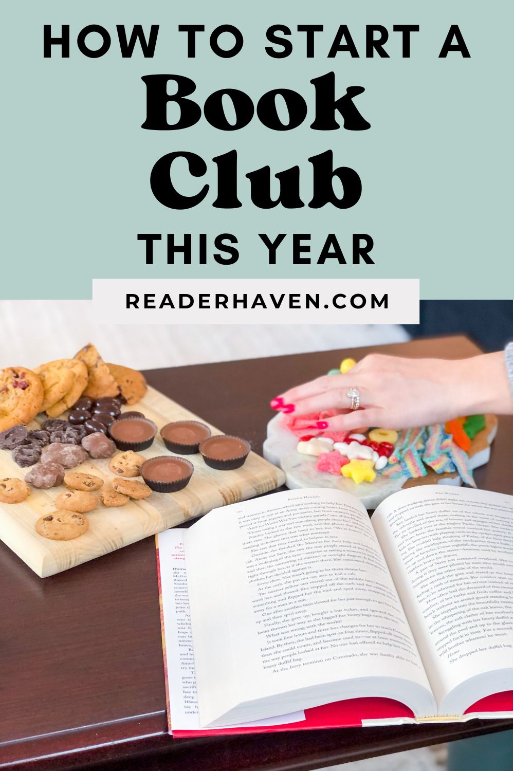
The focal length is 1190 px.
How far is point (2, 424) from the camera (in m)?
1.073
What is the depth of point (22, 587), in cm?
92.2
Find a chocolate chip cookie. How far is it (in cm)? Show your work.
Location: (61, 525)
Edge pixels: (35, 527), (89, 524)
Span in the image = sqrt((89 - 35)**2 + (527 - 524)**2) = 54 px
Real span ~ 4.2 cm
Depth = focal length * real span / span in the image = 1190 * 4.2 / 54 = 92.6 cm
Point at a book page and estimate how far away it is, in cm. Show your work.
Location: (296, 604)
Edge pixels: (187, 535), (432, 697)
Span in the image = sqrt((432 - 187)**2 + (697 - 535)**2) = 294 px
Real span ~ 21.7 cm
Depth = focal length * real span / span in the image = 1190 * 21.7 / 294 = 87.8 cm
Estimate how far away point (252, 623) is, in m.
0.864
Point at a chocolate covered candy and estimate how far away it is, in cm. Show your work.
Location: (64, 454)
Edge pixels: (41, 453), (87, 456)
Span in the image = sqrt((87 - 41)**2 + (456 - 453)**2) = 46 px
Real span ~ 4.0 cm
Depth = focal length * real span / span in the image = 1190 * 4.0 / 46 = 103.5 cm
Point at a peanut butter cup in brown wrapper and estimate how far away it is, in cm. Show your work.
Location: (166, 473)
Edge pixels: (140, 473), (192, 473)
Span in the image = 192 - 140 = 52 px
Real span ~ 4.5 cm
Depth = focal length * real span / span in the image = 1190 * 4.5 / 52 = 103.0 cm
